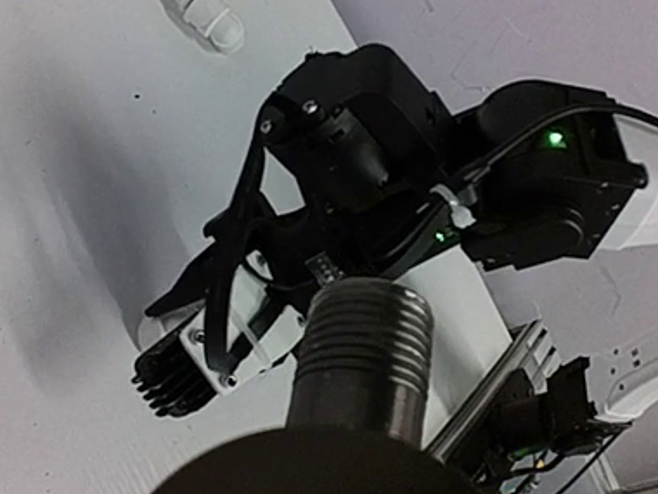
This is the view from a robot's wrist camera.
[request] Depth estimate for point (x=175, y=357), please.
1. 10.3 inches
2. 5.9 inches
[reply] 1
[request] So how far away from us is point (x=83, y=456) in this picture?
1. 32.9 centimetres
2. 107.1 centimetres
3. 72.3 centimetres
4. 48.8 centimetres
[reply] 1
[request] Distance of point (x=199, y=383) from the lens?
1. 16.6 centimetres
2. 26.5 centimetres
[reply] 2
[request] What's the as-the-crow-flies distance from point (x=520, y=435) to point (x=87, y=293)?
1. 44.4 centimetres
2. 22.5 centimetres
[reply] 1
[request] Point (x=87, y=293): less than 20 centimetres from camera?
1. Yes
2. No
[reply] 2
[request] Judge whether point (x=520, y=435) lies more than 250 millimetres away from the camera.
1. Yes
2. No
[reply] 1
